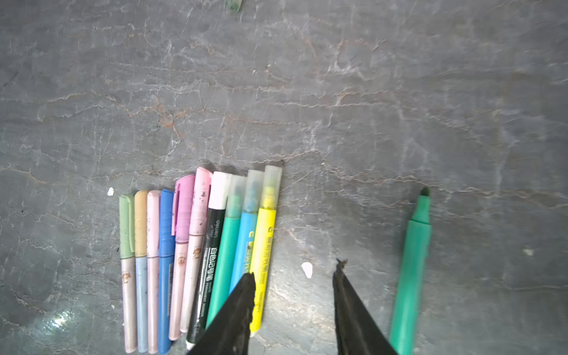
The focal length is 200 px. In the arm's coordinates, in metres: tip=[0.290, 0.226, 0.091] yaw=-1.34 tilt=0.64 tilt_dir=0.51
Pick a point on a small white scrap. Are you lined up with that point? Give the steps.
Small white scrap: at (306, 266)
Going straight down, the gripper lands at: (308, 246)
Gap right in the image ≈ -0.002 m
Gap up in the image ≈ -0.016 m
Image right, in the arm's axes = (cos(yaw), sin(yaw)) = (cos(-1.34), sin(-1.34)) = (0.229, -0.973)
Image up, in the arm's axes = (-sin(yaw), cos(yaw)) = (0.973, 0.229)
Move = gap right × image right + gap up × image up = -0.002 × (0.229, -0.973) + (-0.016) × (0.973, 0.229) = (-0.016, -0.002) m
Target = tip + move = (0.290, 0.226) + (-0.016, -0.002) = (0.274, 0.224) m
Length of the move = √((-0.016)² + (-0.002)²) = 0.016 m
Lined up (within 0.02 m)? 0.016 < 0.02, so yes
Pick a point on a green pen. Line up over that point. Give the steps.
Green pen: at (407, 305)
Going straight down, the gripper lands at: (308, 246)
Gap right in the image ≈ 0.072 m
Gap up in the image ≈ -0.034 m
Image right, in the arm's axes = (cos(yaw), sin(yaw)) = (cos(-1.34), sin(-1.34)) = (0.229, -0.973)
Image up, in the arm's axes = (-sin(yaw), cos(yaw)) = (0.973, 0.229)
Move = gap right × image right + gap up × image up = 0.072 × (0.229, -0.973) + (-0.034) × (0.973, 0.229) = (-0.017, -0.078) m
Target = tip + move = (0.290, 0.226) + (-0.017, -0.078) = (0.273, 0.148) m
Length of the move = √((-0.017)² + (-0.078)²) = 0.080 m
Already lined up (within 0.02 m)? 0.080 ≥ 0.02, so no
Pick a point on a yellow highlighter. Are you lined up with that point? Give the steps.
Yellow highlighter: at (273, 172)
Going straight down, the gripper lands at: (308, 246)
Gap right in the image ≈ -0.028 m
Gap up in the image ≈ 0.060 m
Image right, in the arm's axes = (cos(yaw), sin(yaw)) = (cos(-1.34), sin(-1.34)) = (0.229, -0.973)
Image up, in the arm's axes = (-sin(yaw), cos(yaw)) = (0.973, 0.229)
Move = gap right × image right + gap up × image up = -0.028 × (0.229, -0.973) + 0.060 × (0.973, 0.229) = (0.052, 0.041) m
Target = tip + move = (0.290, 0.226) + (0.052, 0.041) = (0.342, 0.267) m
Length of the move = √(0.052² + 0.041²) = 0.066 m
Lined up (within 0.02 m)? 0.066 ≥ 0.02, so no
